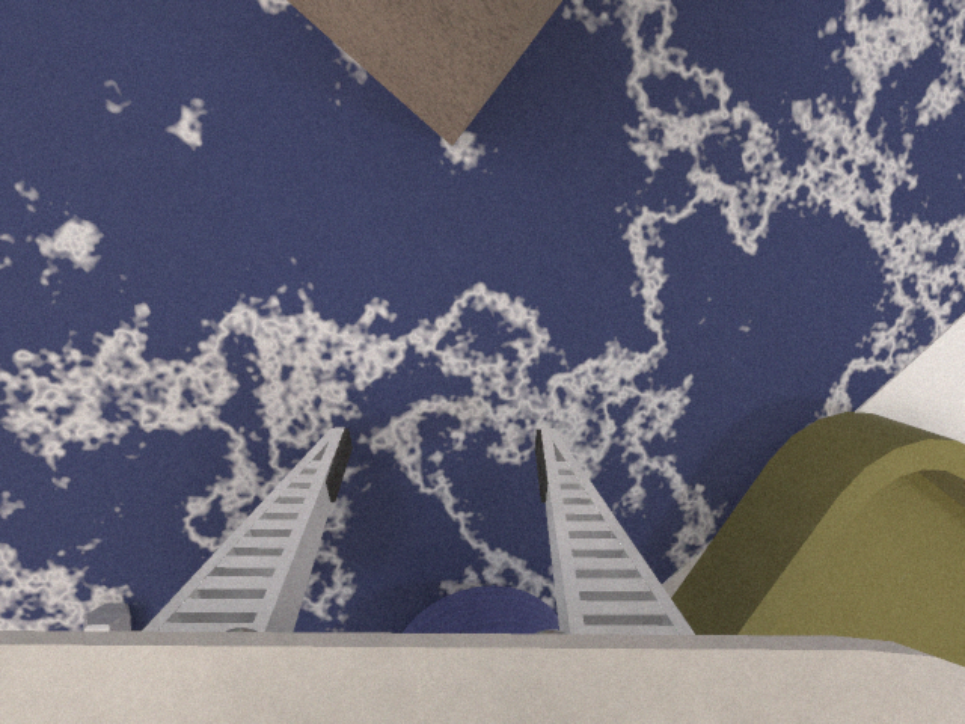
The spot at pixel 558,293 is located 1.8 inches from the end effector's fingertips.
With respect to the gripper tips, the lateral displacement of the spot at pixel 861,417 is 4.5 inches right.
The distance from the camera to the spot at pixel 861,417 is 5.6 inches.
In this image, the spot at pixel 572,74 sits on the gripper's right.
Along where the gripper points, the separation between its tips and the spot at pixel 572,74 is 1.8 inches.
